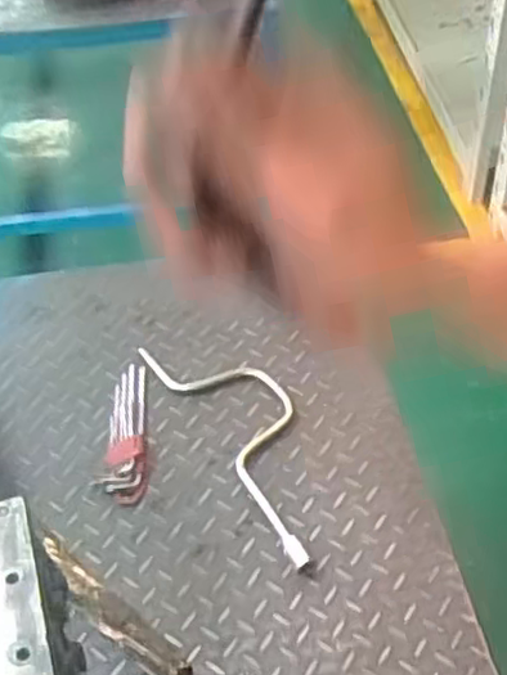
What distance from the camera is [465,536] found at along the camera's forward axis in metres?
1.665

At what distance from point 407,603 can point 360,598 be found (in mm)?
50

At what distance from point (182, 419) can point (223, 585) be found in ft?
0.829

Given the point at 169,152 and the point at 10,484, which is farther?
the point at 10,484

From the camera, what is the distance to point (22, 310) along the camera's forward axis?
3.913 feet

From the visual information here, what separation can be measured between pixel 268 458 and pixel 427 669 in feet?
1.058

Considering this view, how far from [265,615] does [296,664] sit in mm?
65

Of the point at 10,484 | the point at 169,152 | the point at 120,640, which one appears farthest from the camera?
the point at 10,484

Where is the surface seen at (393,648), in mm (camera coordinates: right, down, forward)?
(146, 325, 798)

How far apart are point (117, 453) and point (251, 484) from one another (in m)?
0.169

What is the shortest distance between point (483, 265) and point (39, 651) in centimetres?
33.3

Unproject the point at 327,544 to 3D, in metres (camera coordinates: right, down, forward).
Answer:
(0.084, 0.237, 0.893)

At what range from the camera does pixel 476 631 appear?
31.30 inches

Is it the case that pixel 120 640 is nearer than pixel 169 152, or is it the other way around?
pixel 169 152

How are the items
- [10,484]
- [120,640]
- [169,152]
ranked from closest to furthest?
[169,152] < [120,640] < [10,484]

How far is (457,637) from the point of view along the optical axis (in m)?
0.791

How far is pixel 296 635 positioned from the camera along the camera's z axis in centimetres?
81.7

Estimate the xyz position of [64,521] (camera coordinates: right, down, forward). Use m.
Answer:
(-0.217, 0.215, 0.924)

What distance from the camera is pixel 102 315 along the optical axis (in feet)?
3.904

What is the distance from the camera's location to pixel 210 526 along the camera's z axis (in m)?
0.914

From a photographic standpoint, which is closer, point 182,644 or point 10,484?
point 182,644

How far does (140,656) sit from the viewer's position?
78.5 cm

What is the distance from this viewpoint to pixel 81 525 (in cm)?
92.4
